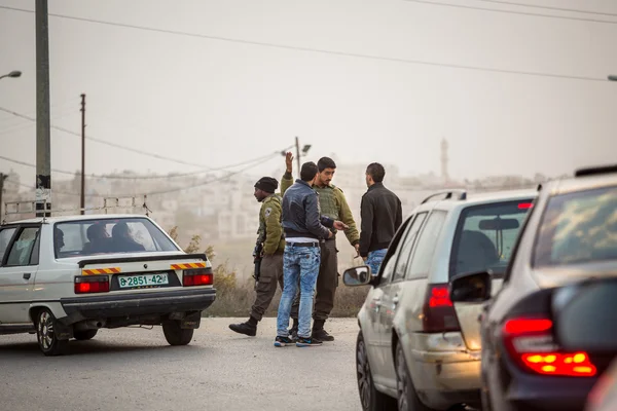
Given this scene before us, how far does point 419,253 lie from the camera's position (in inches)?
305

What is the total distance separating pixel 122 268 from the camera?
14414 millimetres

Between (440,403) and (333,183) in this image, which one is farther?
(333,183)

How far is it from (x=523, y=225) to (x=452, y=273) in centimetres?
207

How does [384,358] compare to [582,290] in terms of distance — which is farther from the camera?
[384,358]

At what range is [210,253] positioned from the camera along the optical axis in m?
32.8

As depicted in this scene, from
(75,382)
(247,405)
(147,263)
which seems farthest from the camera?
(147,263)

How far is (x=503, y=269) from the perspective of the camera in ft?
24.1

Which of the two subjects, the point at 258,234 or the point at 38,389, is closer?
the point at 38,389

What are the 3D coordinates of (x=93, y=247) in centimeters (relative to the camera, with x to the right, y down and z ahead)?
(-259, 50, 1530)

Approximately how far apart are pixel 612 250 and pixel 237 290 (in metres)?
23.3

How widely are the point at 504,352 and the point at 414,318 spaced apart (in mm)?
2777

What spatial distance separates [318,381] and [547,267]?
22.5 feet

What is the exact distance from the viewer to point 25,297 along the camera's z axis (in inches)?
583

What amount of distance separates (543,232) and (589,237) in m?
0.18

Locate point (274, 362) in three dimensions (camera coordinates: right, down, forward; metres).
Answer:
(-0.35, 1.61, 13.09)

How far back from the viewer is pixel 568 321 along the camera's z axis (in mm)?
4039

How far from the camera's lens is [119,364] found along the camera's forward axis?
13430 mm

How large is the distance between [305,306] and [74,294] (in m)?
2.65

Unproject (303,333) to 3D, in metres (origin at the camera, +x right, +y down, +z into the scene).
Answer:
(-0.05, 1.49, 14.84)

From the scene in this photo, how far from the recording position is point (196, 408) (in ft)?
31.9

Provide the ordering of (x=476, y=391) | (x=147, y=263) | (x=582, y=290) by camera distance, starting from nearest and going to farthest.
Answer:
(x=582, y=290)
(x=476, y=391)
(x=147, y=263)

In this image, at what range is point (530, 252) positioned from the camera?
4.73 m
